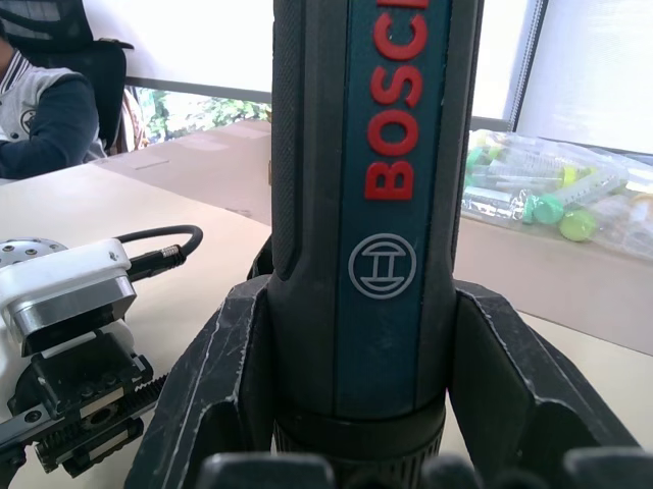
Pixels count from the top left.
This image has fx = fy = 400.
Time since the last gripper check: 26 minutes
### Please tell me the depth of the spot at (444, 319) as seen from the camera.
2.9 inches

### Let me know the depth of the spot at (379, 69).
2.3 inches

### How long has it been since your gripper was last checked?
26 minutes

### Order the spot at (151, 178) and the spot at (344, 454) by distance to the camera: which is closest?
The spot at (344, 454)

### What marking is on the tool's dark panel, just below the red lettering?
A pale circular emblem

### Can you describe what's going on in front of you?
A dark Bosch tool is held upright between my black gripper jaws, above a pale table. To the left is a white and black robotic device with a cable, with someone in a dark-sleeved jacket sitting behind it. On the right is a clear plastic bag of assorted items, some of them green.

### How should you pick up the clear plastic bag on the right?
Pinch the loose plastic gently

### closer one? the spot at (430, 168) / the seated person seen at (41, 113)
The spot at (430, 168)

